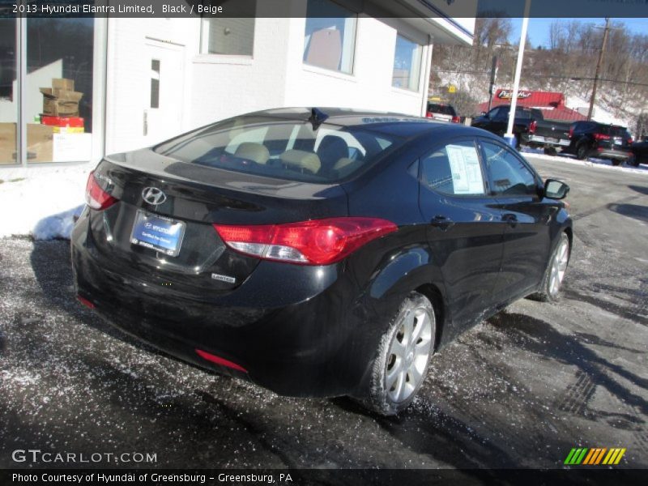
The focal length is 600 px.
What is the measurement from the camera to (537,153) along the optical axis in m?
28.0

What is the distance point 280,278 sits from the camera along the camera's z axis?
2641 mm

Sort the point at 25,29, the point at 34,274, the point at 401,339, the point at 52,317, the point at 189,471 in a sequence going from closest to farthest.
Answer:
1. the point at 189,471
2. the point at 401,339
3. the point at 52,317
4. the point at 34,274
5. the point at 25,29

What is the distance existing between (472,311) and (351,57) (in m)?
9.58

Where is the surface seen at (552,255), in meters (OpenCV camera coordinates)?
(2.05, 0.11, 5.43)

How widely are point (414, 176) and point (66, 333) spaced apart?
7.96ft

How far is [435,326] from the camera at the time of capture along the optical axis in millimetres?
3531

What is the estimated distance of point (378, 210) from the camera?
2949 millimetres

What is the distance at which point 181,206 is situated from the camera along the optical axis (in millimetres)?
2818

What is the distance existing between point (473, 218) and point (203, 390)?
189cm

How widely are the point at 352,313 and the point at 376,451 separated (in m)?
0.71

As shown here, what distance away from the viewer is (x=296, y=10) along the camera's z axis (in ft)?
32.6

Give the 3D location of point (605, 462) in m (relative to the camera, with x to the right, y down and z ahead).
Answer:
(1.43, 1.12, 3.08)

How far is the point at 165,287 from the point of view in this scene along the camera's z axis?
2.84m

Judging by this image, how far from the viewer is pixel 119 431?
2.88 meters

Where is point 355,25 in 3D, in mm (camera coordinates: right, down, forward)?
(654, -4445, 12359)

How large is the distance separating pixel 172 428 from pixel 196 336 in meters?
0.52

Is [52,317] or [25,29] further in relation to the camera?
[25,29]

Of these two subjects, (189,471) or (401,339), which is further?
(401,339)

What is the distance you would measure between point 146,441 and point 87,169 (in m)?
7.24

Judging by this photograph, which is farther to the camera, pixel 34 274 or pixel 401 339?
pixel 34 274

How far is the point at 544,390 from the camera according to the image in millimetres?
3805

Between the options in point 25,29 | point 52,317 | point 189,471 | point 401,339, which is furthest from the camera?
point 25,29
